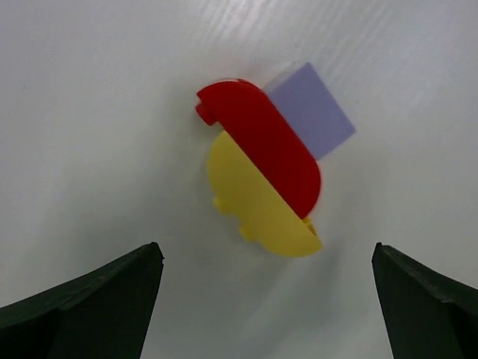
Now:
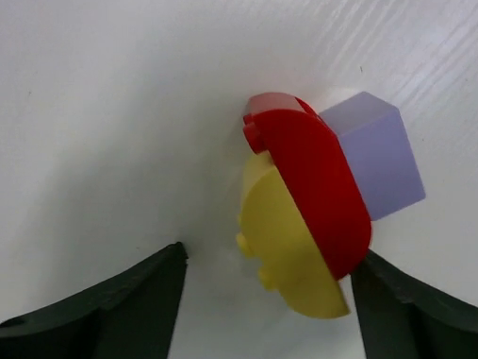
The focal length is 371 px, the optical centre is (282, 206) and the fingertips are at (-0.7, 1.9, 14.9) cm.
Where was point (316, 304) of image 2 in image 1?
[290, 244]
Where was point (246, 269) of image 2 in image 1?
[232, 234]
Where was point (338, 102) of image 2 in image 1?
[275, 74]
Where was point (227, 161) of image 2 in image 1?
[196, 142]
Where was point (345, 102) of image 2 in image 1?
[280, 72]
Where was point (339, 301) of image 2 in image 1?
[312, 239]
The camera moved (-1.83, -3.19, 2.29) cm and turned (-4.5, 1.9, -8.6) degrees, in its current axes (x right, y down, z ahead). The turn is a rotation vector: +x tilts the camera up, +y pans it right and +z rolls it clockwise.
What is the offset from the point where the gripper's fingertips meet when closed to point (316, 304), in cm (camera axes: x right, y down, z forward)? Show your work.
Same point in image 1: (290, 244)
Lens distortion: small
Without the rotation = (290, 244) rotated by (4.5, -1.9, 8.6) degrees = (274, 215)
Disparity in y = 215 − 304 = -89 px
Pixels from centre = 215 − 206 = 9 px
Depth = (focal length × move down − pixels from centre × move ahead) / disparity = (371 × (-3.19) − 9 × 2.29) / (-89) = (-1183.49 − 20.61) / (-89) = -1204.1 / (-89) = 13.5 cm
Right of the camera = (x − centre x) × depth / focal length = (316 − 282) × 13.5 / 371 = 1.2 cm
Down from the camera = (y − centre y) × depth / focal length = (304 − 206) × 13.5 / 371 = 3.6 cm
From the fingertips = (right, down, depth) − fingertips = (1.2, 3.6, 13.5) − (-0.7, 1.9, 14.9) = (1.9, 1.7, -1.4) cm
Between the fingers? yes
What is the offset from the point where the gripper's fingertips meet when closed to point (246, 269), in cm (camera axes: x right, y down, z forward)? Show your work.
Same point in image 1: (232, 234)
Lens distortion: small
Without the rotation = (232, 234) rotated by (4.5, -1.9, 8.6) degrees = (218, 196)
Disparity in y = 196 − 269 = -73 px
Pixels from centre = 196 − 206 = -10 px
Depth = (focal length × move down − pixels from centre × move ahead) / disparity = (371 × (-3.19) − (-10) × 2.29) / (-73) = (-1183.49 − (-22.9)) / (-73) = -1160.59 / (-73) = 15.9 cm
Right of the camera = (x − centre x) × depth / focal length = (246 − 282) × 15.9 / 371 = -1.5 cm
Down from the camera = (y − centre y) × depth / focal length = (269 − 206) × 15.9 / 371 = 2.7 cm
From the fingertips = (right, down, depth) − fingertips = (-1.5, 2.7, 15.9) − (-0.7, 1.9, 14.9) = (-0.8, 0.8, 1.0) cm
Between the fingers? maybe
